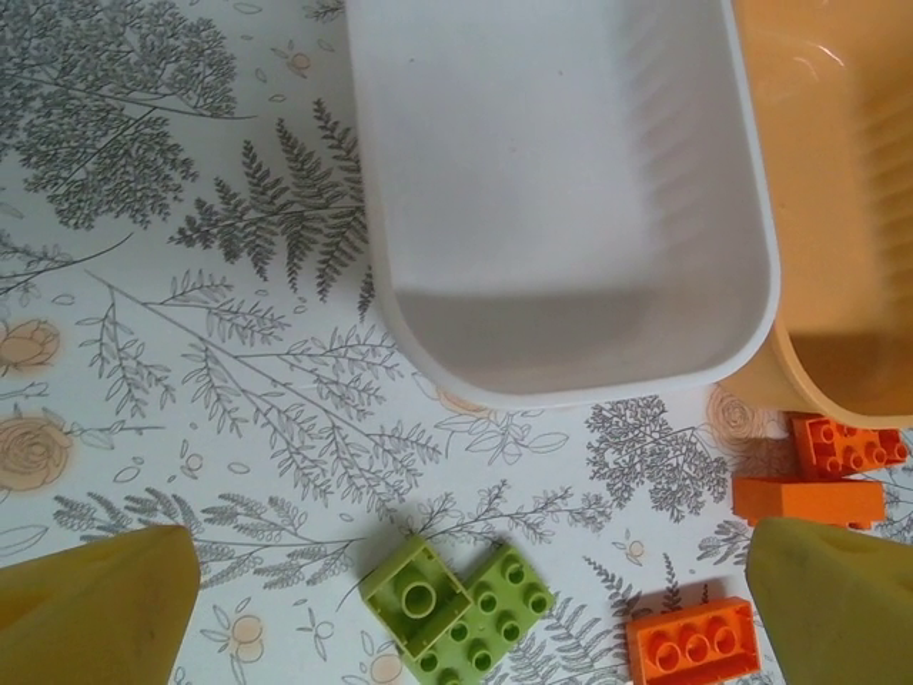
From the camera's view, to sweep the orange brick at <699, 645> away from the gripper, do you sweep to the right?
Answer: yes
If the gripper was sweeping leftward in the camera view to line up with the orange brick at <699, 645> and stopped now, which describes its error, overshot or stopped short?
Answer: overshot
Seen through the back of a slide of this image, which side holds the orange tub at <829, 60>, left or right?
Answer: left
